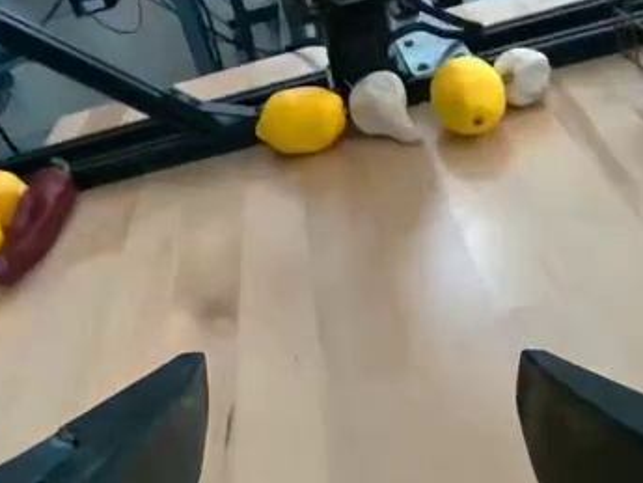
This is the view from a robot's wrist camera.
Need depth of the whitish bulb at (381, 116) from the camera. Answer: Approx. 18in
